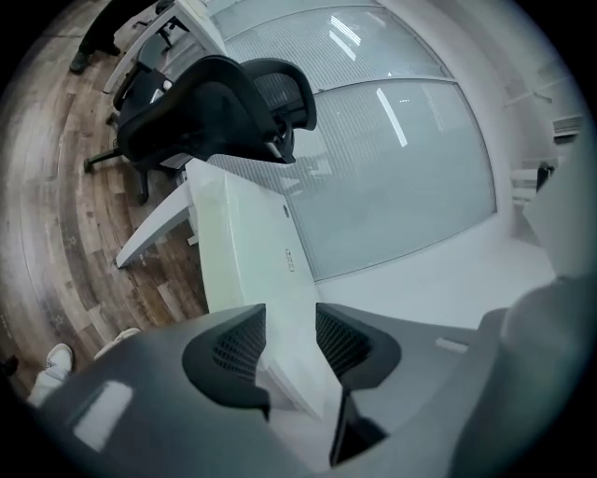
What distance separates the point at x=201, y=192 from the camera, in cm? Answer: 19
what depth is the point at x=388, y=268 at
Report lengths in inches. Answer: 30
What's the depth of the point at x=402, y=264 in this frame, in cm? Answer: 73
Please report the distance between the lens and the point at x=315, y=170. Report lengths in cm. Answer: 71
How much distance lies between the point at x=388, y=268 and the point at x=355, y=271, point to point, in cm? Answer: 20
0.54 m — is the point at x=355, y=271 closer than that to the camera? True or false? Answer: false
